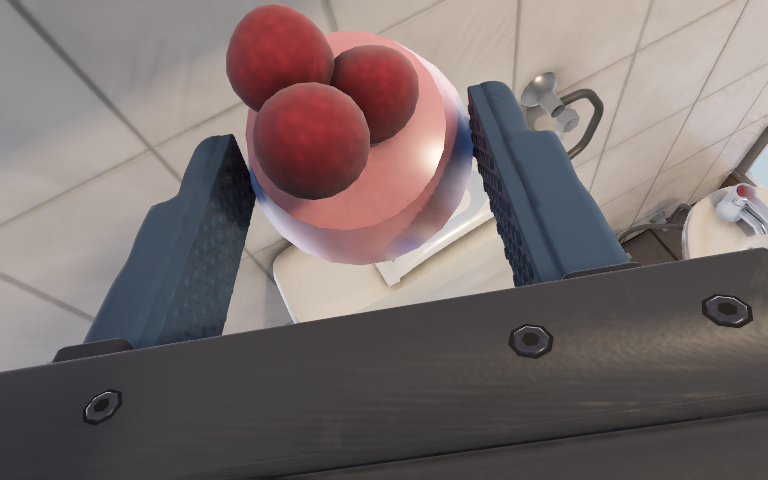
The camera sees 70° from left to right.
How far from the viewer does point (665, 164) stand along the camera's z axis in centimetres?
120.8

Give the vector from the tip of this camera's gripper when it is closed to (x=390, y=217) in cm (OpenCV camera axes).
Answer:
(0.9, 2.2, -2.4)

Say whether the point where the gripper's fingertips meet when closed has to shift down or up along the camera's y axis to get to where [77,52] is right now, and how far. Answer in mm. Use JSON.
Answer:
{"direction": "up", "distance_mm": 115}

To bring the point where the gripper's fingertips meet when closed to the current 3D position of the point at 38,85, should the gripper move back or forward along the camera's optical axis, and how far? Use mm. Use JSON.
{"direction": "forward", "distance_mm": 270}

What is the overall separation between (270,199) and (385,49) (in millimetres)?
45

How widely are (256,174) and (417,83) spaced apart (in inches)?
1.75

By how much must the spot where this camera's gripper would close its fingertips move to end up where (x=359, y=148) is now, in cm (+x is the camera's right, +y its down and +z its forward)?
(0.3, 1.1, -5.4)

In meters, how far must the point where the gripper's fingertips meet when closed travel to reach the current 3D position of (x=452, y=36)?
0.48

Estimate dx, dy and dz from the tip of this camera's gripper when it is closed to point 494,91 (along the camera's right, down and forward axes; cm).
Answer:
(3.5, -0.9, -1.6)

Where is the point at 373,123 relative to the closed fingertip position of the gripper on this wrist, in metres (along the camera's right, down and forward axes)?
(0.006, 0.003, -0.039)

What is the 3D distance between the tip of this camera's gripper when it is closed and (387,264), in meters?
0.56

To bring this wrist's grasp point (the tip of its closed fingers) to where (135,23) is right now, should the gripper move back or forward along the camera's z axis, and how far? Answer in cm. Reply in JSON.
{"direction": "forward", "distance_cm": 26.7}

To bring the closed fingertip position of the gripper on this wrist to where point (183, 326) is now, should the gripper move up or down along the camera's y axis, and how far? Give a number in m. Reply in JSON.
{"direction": "down", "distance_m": 0.043}

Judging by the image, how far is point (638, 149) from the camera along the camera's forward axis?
3.506 ft

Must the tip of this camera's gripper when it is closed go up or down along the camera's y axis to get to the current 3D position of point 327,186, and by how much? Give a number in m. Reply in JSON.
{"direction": "down", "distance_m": 0.017}

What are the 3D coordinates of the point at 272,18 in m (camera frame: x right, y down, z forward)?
(-0.020, -0.041, 0.100)

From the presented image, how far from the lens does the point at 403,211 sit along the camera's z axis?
0.417 ft

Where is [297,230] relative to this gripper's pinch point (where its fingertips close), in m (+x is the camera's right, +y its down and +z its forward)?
(-0.014, 0.025, -0.014)

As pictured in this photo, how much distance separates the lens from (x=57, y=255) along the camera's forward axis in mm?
572

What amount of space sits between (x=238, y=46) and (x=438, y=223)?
67 mm
